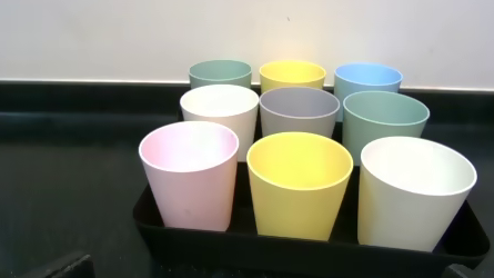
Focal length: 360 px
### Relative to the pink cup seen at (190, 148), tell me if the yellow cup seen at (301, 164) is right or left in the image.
right

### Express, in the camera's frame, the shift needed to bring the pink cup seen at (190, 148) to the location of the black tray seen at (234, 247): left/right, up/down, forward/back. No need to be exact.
right: 4 centimeters / down: 8 centimeters / back: 6 centimeters

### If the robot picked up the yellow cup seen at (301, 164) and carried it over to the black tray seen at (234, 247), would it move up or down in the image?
down

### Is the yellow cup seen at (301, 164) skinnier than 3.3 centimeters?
no

